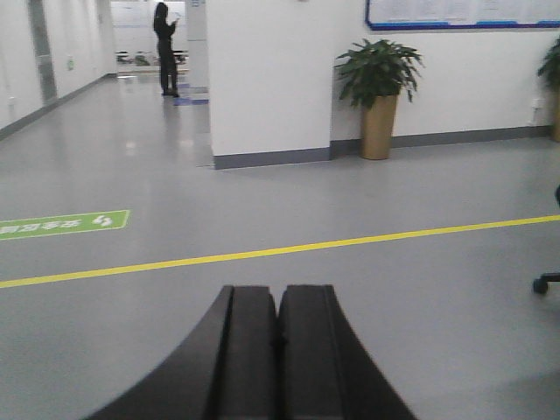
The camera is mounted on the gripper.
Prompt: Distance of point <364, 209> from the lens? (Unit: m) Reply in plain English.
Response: 2.49 metres, roughly.

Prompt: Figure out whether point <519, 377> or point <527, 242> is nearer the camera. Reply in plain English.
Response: point <519, 377>

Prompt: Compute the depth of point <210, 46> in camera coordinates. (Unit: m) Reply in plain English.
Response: The depth is 3.02 metres.

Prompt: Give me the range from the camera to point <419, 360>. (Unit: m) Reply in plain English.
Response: Close to 1.36 metres.

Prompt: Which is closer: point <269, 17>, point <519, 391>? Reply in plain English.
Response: Closer: point <519, 391>

